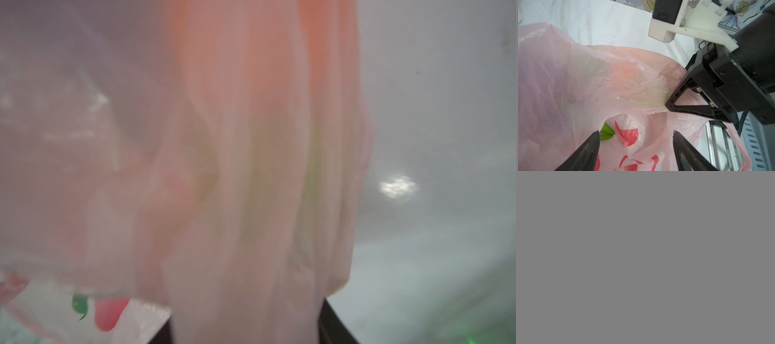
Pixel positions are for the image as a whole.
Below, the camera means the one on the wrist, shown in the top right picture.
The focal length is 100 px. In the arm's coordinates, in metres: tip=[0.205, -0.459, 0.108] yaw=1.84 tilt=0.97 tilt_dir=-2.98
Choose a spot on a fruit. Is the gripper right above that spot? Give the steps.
Fruit: at (606, 131)
Where the gripper would land: (629, 138)
Gap right in the picture ≈ -0.040 m
Gap up in the picture ≈ 0.010 m
Picture right, in the arm's axes = (cos(yaw), sin(yaw)) = (cos(1.84), sin(1.84)) = (-0.266, 0.964)
Picture up, in the arm's axes = (-sin(yaw), cos(yaw)) = (-0.964, -0.266)
Move = gap right × picture right + gap up × picture up = -0.040 × (-0.266, 0.964) + 0.010 × (-0.964, -0.266) = (0.001, -0.041) m
New position = tip + move = (0.205, -0.459) + (0.001, -0.041) = (0.206, -0.500) m
Distance to move = √(0.001² + (-0.041)²) = 0.041 m
Lined up (within 0.02 m)? 0.041 ≥ 0.02, so no
